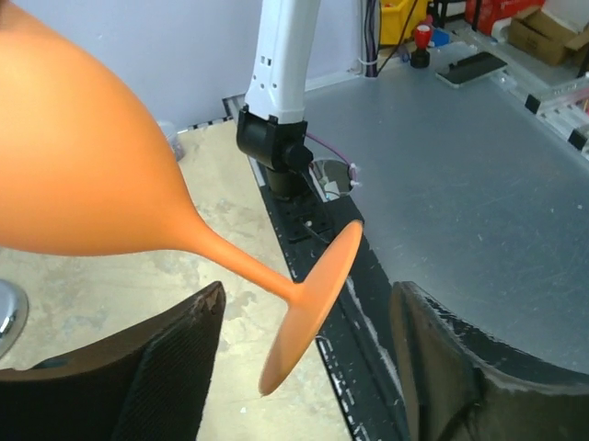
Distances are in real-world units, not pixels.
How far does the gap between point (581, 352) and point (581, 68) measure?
2137 mm

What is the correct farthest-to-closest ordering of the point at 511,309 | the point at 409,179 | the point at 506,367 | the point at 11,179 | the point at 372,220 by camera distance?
the point at 409,179 > the point at 372,220 > the point at 511,309 > the point at 11,179 > the point at 506,367

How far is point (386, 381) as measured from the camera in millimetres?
417

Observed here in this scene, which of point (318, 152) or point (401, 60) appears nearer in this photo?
point (318, 152)

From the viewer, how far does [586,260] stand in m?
0.472

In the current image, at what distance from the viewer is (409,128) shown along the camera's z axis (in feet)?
2.248

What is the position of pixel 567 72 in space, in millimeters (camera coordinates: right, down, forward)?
(1541, -841, 2073)

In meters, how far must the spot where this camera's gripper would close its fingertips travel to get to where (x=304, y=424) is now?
0.320

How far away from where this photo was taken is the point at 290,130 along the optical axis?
498 millimetres

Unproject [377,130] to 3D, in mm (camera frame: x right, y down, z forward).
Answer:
(149, -159, 691)

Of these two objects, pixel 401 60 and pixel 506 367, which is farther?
pixel 401 60

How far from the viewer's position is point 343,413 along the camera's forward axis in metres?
0.408

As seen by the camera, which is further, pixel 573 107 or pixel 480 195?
pixel 573 107

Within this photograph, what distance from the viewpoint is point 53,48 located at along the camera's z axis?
13.6cm

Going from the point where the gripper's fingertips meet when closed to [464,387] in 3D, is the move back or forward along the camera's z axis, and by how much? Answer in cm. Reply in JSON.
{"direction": "back", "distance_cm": 7.3}

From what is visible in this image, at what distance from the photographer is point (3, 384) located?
0.051m

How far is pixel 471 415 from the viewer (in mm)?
71

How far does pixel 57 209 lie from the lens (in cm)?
13.3

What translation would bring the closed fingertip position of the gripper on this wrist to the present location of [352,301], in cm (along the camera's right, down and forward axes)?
(6.5, 7.4, 33.6)

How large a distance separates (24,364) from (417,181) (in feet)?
1.867

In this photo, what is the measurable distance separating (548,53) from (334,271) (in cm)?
271.1

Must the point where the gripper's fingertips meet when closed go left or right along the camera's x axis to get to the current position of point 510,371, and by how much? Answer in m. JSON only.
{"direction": "right", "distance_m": 0.031}

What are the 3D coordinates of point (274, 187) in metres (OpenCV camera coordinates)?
(-0.027, -0.048, 0.592)

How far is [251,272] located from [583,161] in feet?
2.143

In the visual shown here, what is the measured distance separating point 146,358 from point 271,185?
51.6 cm

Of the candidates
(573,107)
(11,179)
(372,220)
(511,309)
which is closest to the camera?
(11,179)

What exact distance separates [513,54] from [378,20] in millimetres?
2088
